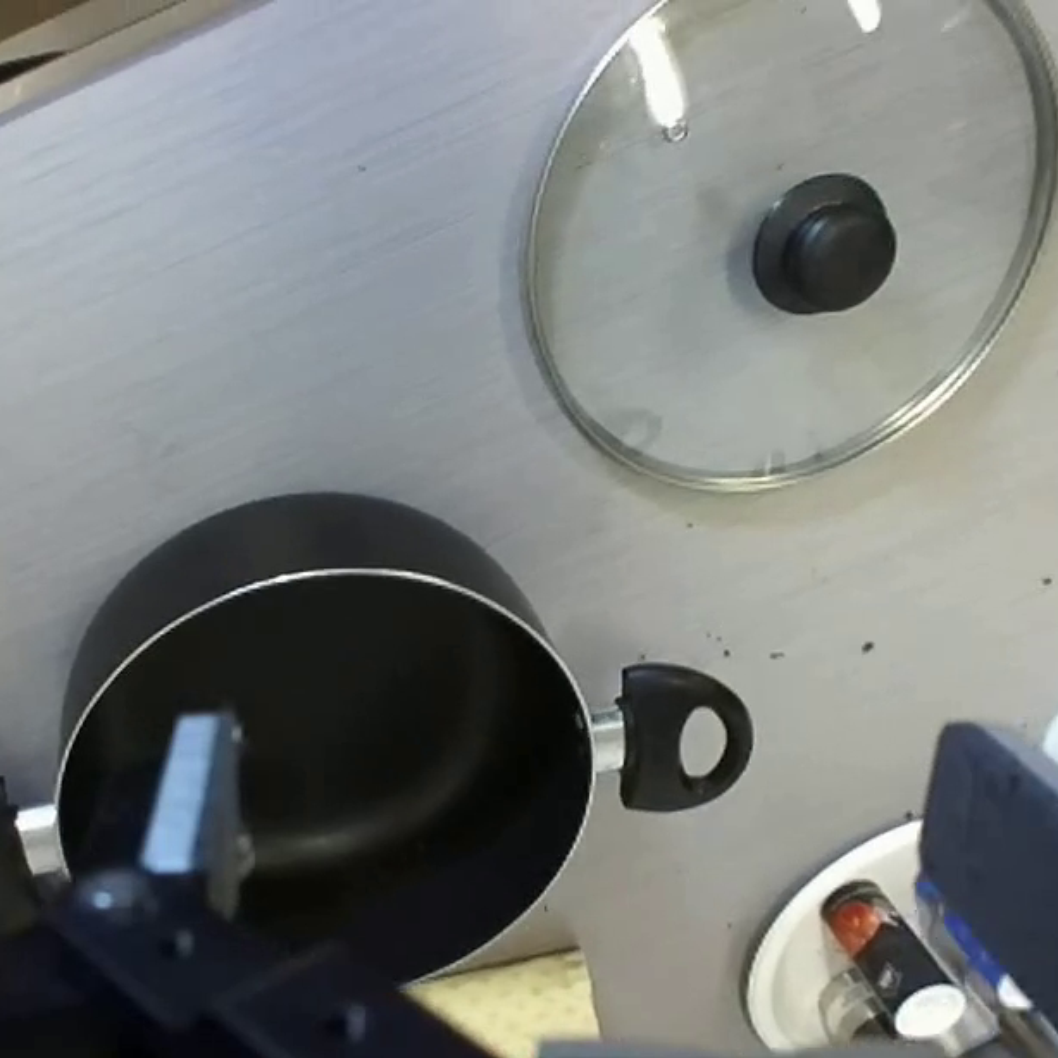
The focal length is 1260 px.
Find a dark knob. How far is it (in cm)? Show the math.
Location: (824, 252)
Endpoints: (755, 244), (895, 244)
Span in the image = 895 - 755 = 140 px
True span ~ 5.9 cm
Depth = focal length * true span / span in the image = 1260 * 5.9 / 140 = 53.1 cm
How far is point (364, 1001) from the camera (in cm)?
9.4
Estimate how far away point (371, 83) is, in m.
0.52
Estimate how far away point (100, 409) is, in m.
0.57
